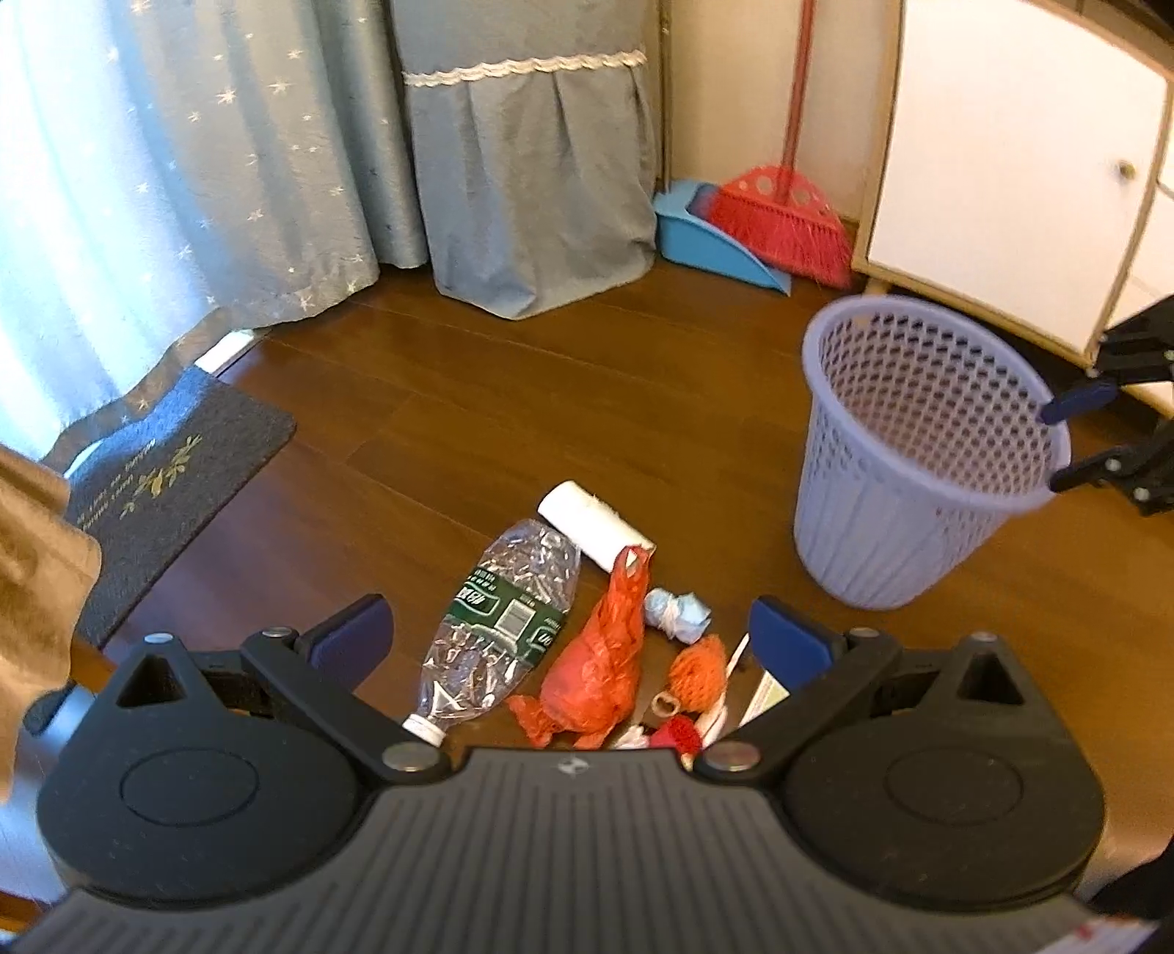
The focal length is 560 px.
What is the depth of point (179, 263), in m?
0.598
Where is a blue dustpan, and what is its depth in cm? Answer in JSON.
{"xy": [705, 235], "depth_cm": 84.3}
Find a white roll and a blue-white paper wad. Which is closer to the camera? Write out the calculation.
White roll: pixel (595, 533), depth ~ 52.5 cm
Blue-white paper wad: pixel (679, 613), depth ~ 46.8 cm
Compare the depths: 46.8 < 52.5
Closer to the camera: blue-white paper wad
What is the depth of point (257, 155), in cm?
56.6
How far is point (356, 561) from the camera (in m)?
0.543
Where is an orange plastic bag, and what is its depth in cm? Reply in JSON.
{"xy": [602, 661], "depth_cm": 39.8}
